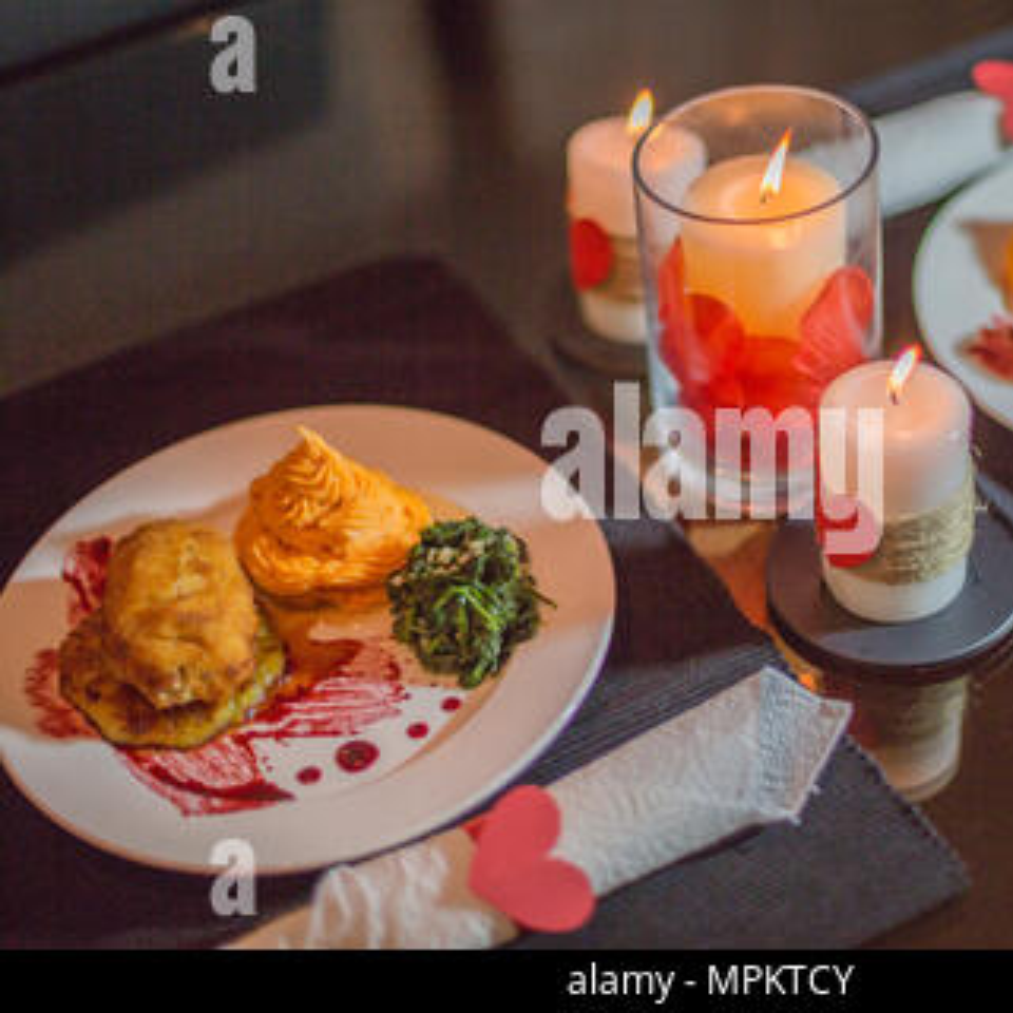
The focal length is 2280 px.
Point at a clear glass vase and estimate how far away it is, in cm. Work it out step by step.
Pixel: (755, 283)
Endpoints: (739, 514), (770, 87)
Apparent span = sqrt((770 - 739)^2 + (514 - 87)^2) = 428 px
Actual span ≈ 19.2 cm
Depth = focal length * actual span / apparent span = 2280 * 19.2 / 428 = 102.3 cm
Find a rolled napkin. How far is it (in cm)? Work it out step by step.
Pixel: (596, 821)
Endpoints: (248, 948), (849, 713)
Apparent span = sqrt((849 - 248)^2 + (948 - 713)^2) = 645 px
Actual span ≈ 25.6 cm
Depth = focal length * actual span / apparent span = 2280 * 25.6 / 645 = 90.5 cm
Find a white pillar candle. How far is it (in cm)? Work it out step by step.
Pixel: (900, 485)
Endpoints: (891, 362), (903, 622)
Apparent span = sqrt((903 - 891)^2 + (622 - 362)^2) = 260 px
Actual span ≈ 10.5 cm
Depth = focal length * actual span / apparent span = 2280 * 10.5 / 260 = 92.1 cm
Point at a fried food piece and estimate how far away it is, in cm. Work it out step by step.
Pixel: (137, 710)
Endpoints: (61, 685), (261, 701)
Apparent span = sqrt((261 - 61)^2 + (701 - 685)^2) = 201 px
Actual span ≈ 8.3 cm
Depth = focal length * actual span / apparent span = 2280 * 8.3 / 201 = 94.1 cm
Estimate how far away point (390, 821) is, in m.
0.91
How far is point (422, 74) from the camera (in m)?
1.38
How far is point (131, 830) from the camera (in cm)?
90.6
